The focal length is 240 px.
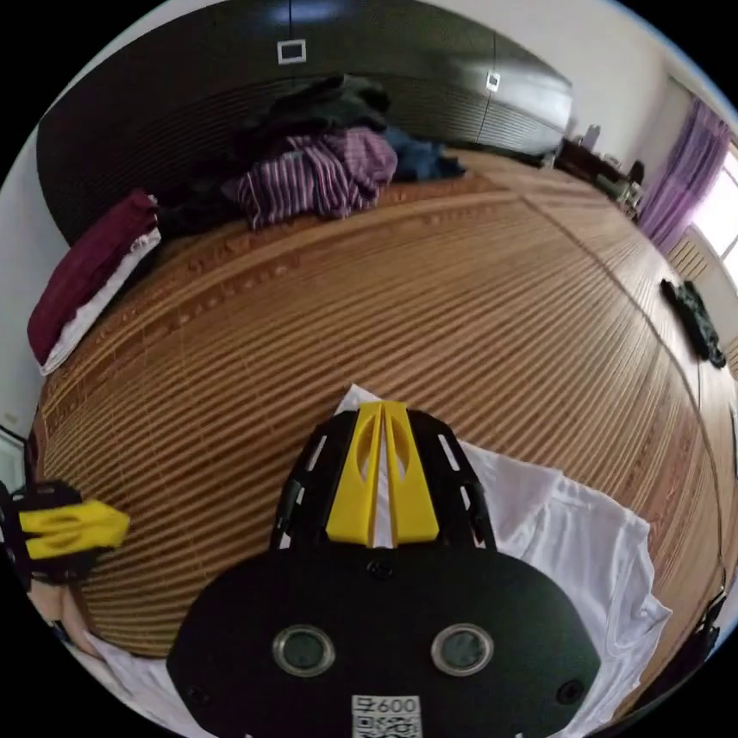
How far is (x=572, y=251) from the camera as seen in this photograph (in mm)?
366

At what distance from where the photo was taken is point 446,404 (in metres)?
0.223

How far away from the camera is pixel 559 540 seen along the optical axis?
0.494ft

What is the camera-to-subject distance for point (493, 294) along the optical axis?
289 mm

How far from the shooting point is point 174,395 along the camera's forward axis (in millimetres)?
222

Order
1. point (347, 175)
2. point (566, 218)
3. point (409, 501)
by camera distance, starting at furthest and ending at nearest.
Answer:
point (566, 218), point (347, 175), point (409, 501)

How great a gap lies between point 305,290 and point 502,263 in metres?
0.292

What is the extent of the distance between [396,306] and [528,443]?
20.7 cm

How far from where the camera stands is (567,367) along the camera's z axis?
0.242m

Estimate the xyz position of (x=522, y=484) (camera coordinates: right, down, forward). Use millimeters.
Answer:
(143, 108, 184)

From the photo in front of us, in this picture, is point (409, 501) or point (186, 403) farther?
point (186, 403)

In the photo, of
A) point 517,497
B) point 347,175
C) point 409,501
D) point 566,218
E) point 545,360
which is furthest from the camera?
point 566,218

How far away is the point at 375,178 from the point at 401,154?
15.1cm

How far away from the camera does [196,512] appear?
17.2 centimetres

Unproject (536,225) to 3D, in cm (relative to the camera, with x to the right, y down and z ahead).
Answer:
(35.8, -31.5, 39.4)

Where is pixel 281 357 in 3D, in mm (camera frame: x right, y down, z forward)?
(-91, -12, 243)

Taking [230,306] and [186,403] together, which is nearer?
[186,403]

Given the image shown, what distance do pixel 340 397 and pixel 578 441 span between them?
266mm

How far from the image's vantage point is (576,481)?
0.178m

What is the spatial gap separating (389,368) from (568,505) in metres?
0.234

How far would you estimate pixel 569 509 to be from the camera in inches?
6.44

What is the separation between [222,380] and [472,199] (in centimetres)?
55.8

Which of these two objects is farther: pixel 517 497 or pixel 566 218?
pixel 566 218
